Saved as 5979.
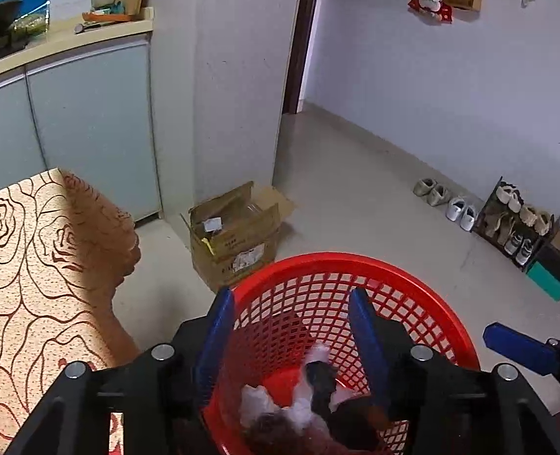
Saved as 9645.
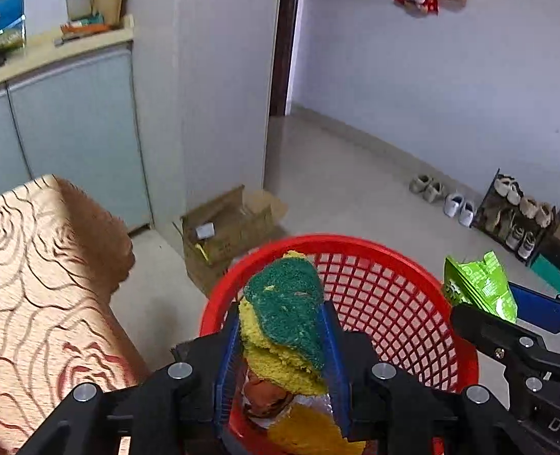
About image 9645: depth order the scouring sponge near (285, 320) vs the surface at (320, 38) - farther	The surface at (320, 38)
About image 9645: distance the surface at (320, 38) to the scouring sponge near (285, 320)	2162 mm
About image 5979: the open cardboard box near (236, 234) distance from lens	861 mm
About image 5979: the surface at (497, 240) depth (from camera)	1288 mm
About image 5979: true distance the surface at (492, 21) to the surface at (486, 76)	319 mm
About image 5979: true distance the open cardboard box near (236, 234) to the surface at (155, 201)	454 mm
